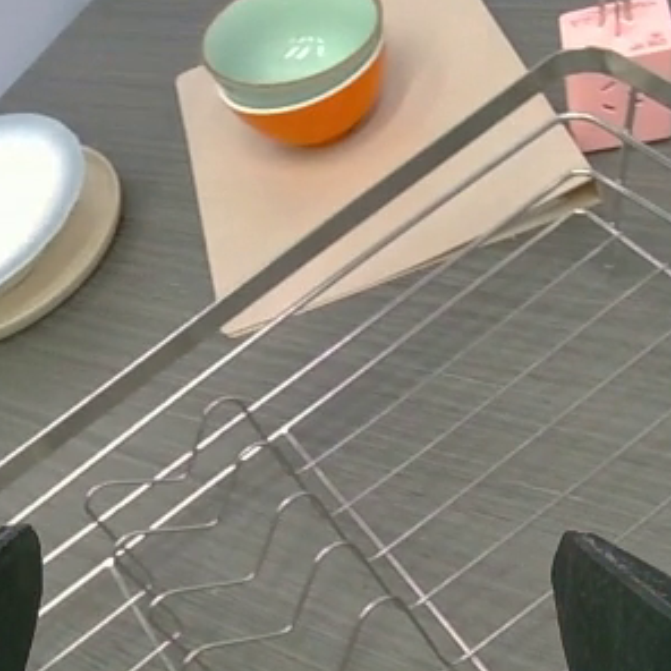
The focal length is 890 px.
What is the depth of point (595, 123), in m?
0.52
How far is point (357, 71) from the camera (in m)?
0.55
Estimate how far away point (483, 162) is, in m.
0.54
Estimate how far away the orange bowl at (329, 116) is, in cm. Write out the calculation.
True span ≈ 8.7 cm
Edges: (252, 124), (380, 87)
Span in the image = √((380 − 252)² + (124 − 87)²) = 133 px
Depth = focal length × true span / span in the image = 890 × 8.7 / 133 = 58.2 cm
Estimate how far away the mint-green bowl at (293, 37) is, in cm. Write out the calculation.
True span ≈ 11.7 cm
Edges: (211, 74), (380, 2)
Span in the image = √((380 − 211)² + (74 − 2)²) = 184 px
Depth = focal length × true span / span in the image = 890 × 11.7 / 184 = 56.6 cm
